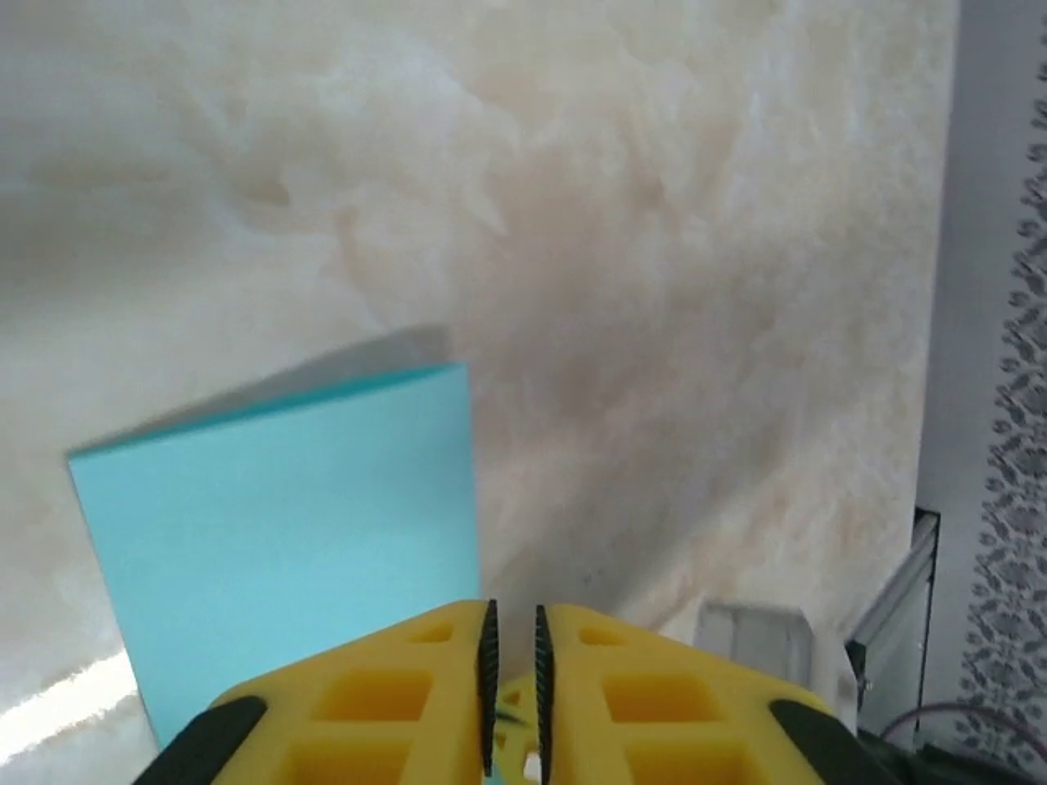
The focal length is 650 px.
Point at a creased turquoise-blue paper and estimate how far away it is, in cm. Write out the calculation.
Position in the image: (274, 532)
Edges: (113, 601), (473, 493)
Size in the image = √((473 - 113)² + (601 - 493)²) = 376 px
Physical size ≈ 10.2 cm
Depth = focal length · physical size / size in the image = 650 · 10.2 / 376 = 17.6 cm
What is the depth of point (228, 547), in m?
0.157
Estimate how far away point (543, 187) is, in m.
0.210
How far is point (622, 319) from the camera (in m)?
0.248
